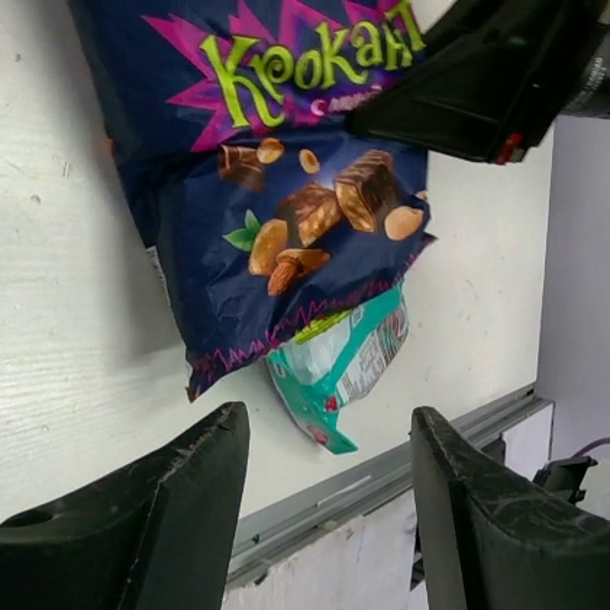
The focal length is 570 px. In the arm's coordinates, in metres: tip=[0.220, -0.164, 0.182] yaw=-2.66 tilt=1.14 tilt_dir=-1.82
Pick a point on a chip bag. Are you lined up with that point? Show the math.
Chip bag: at (271, 160)
Going straight down, the gripper lands at: (21, 362)
Gap right in the image ≈ 0.086 m
Gap up in the image ≈ 0.089 m
Image right, in the arm's axes = (cos(yaw), sin(yaw)) = (cos(-2.66), sin(-2.66)) = (-0.886, -0.463)
Image up, in the arm's axes = (-sin(yaw), cos(yaw)) = (0.463, -0.886)
Move = gap right × image right + gap up × image up = 0.086 × (-0.886, -0.463) + 0.089 × (0.463, -0.886) = (-0.035, -0.119) m
New position = tip + move = (0.220, -0.164) + (-0.035, -0.119) = (0.185, -0.283) m
Distance to move = √((-0.035)² + (-0.119)²) = 0.124 m
Lined up (within 0.02 m)? 0.124 ≥ 0.02, so no
